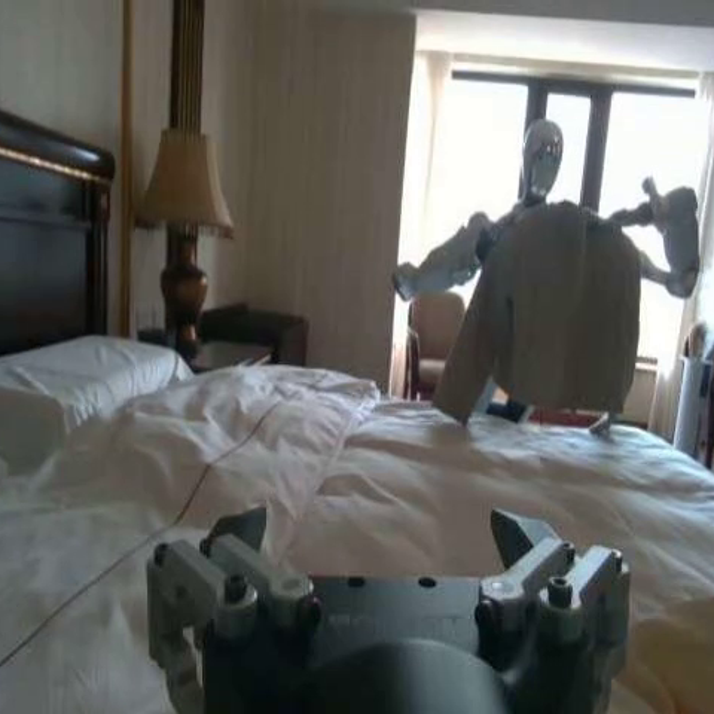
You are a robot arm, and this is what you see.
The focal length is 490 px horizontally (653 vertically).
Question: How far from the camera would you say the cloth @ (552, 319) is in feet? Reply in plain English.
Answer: About 5 feet from the camera.

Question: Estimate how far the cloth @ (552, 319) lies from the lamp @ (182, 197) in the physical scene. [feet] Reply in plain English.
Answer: Approximately 5 feet.

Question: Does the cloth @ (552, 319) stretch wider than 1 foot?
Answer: Yes.

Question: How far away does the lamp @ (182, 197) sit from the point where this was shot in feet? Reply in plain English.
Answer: Approximately 7 feet.

